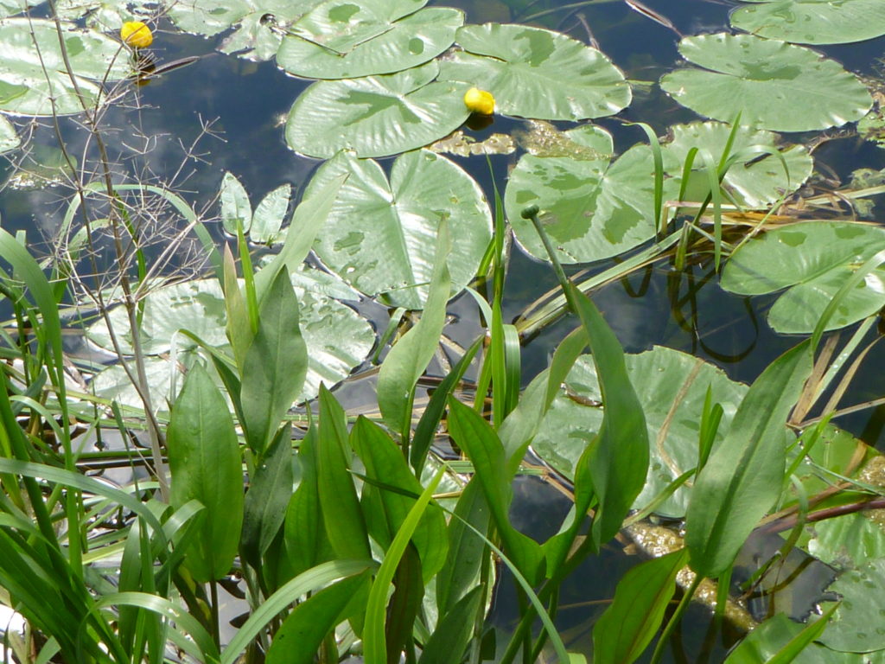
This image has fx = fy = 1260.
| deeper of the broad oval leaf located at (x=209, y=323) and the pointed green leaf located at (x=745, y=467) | The broad oval leaf |
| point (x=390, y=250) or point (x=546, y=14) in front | Point (x=390, y=250) |
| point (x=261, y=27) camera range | 1.62 m |
